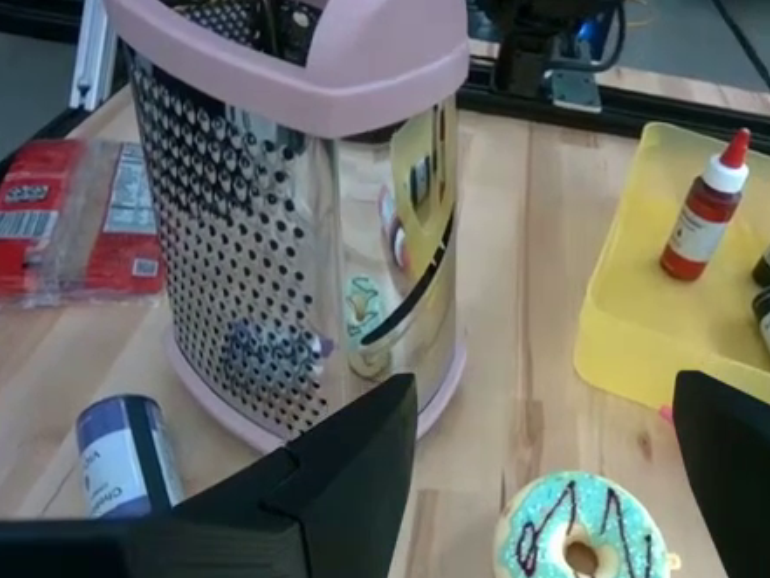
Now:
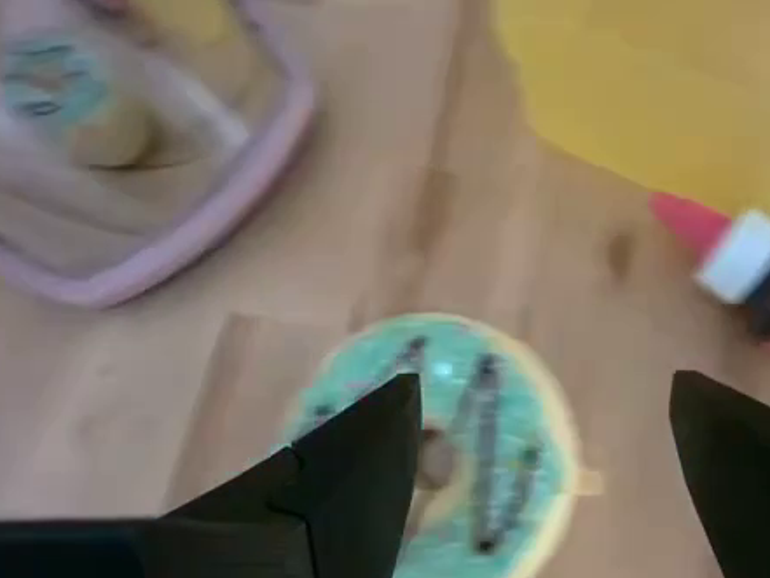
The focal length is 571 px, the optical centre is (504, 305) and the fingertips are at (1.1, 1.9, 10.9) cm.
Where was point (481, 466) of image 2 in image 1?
[623, 548]
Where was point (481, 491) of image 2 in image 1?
[628, 561]
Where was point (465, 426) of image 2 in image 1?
[605, 529]
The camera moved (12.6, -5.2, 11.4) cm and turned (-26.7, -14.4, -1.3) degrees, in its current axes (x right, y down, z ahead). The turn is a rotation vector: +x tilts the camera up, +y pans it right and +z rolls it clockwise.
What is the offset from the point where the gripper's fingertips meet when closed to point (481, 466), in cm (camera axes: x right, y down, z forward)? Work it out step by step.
Match in image 1: (623, 548)
Lens distortion: small
Without the rotation = (623, 548) rotated by (26.7, 14.4, 1.3) degrees = (767, 279)
Disparity in x = 767 − 481 = 286 px
Pixels from centre = 767 − 504 = 263 px
Depth = (focal length × move right − pixels from centre × move ahead) ÷ disparity = (571 × 12.6 − 263 × 11.4) ÷ 286 = (7194.6 − 2998.2) ÷ 286 = 4196.4 ÷ 286 = 14.7 cm
Right of the camera = (x − centre x) × depth ÷ focal length = (481 − 504) × 14.7 ÷ 571 = -0.6 cm
Down from the camera = (y − centre y) × depth ÷ focal length = (466 − 305) × 14.7 ÷ 571 = 4.1 cm
Offset = (right, down, depth) − fingertips = (-0.6, 4.1, 14.7) − (1.1, 1.9, 10.9) = (-1.7, 2.2, 3.8) cm
Is that point where the fingertips would close? no
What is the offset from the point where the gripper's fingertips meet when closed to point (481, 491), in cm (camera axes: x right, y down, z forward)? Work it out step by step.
Match in image 1: (628, 561)
Lens distortion: small
Without the rotation = (628, 561) rotated by (26.7, 14.4, 1.3) degrees = (770, 292)
Disparity in x = 770 − 481 = 289 px
Pixels from centre = 770 − 504 = 266 px
Depth = (focal length × move right − pixels from centre × move ahead) ÷ disparity = (571 × 12.6 − 266 × 11.4) ÷ 289 = (7194.6 − 3032.4) ÷ 289 = 4162.2 ÷ 289 = 14.4 cm
Right of the camera = (x − centre x) × depth ÷ focal length = (481 − 504) × 14.4 ÷ 571 = -0.6 cm
Down from the camera = (y − centre y) × depth ÷ focal length = (491 − 305) × 14.4 ÷ 571 = 4.7 cm
Offset = (right, down, depth) − fingertips = (-0.6, 4.7, 14.4) − (1.1, 1.9, 10.9) = (-1.7, 2.8, 3.5) cm
Is that point where the fingertips would close? no
